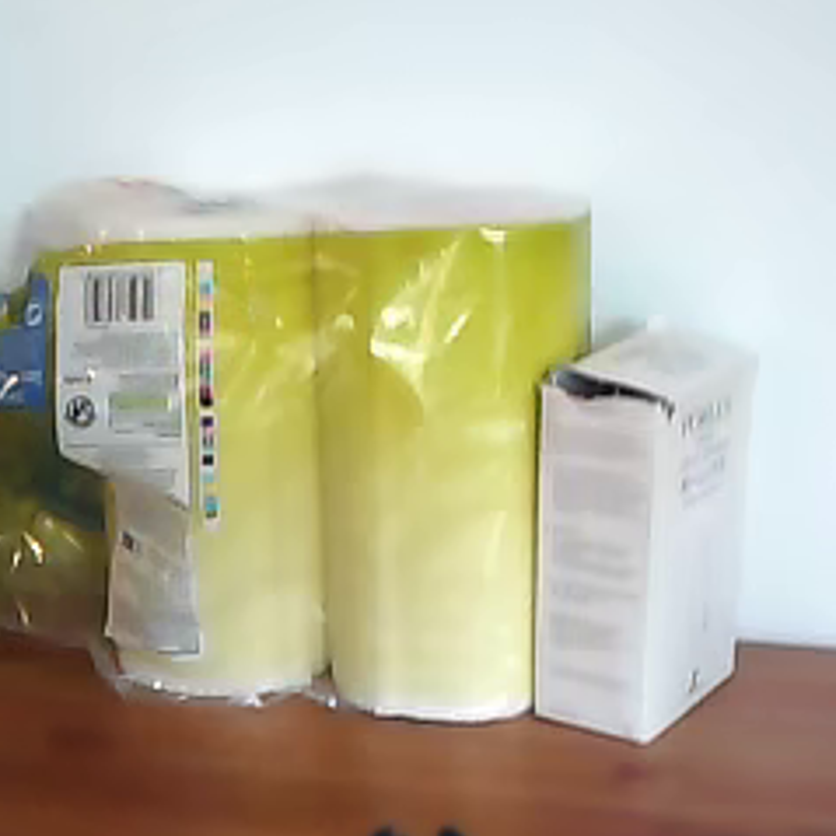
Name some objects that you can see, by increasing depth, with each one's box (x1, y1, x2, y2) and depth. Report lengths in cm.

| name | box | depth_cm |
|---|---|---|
| white box | [535, 329, 756, 742] | 61.3 |
| yellow paper towel roll | [297, 182, 591, 721] | 62.5 |
| yellow paper towel roll | [24, 178, 325, 696] | 67.5 |

